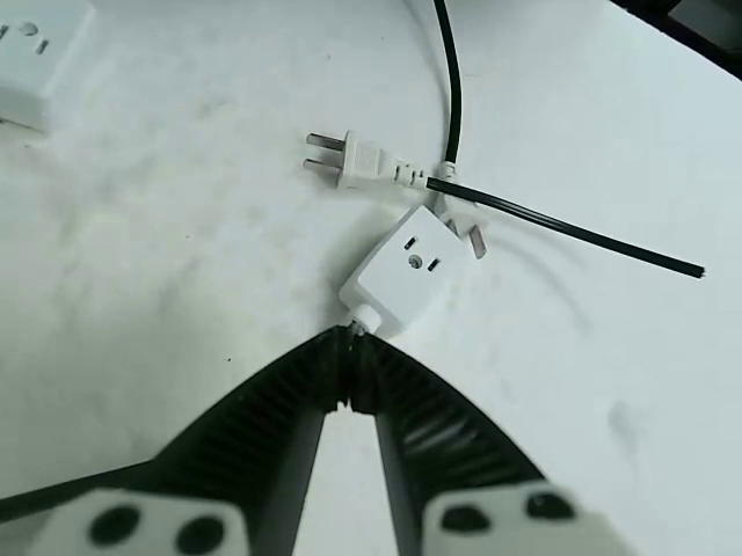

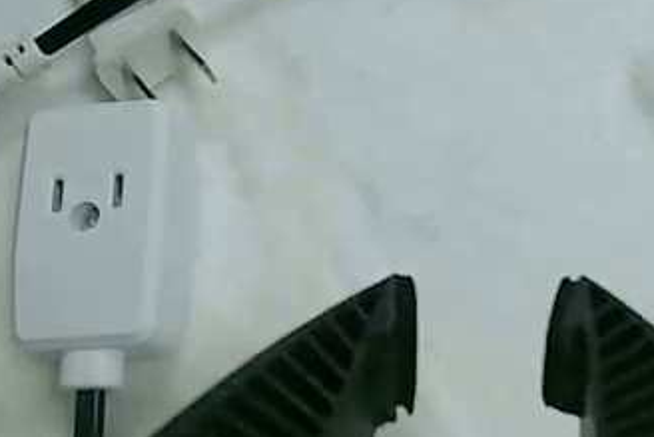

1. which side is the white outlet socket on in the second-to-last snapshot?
left
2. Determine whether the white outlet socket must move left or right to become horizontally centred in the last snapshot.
right
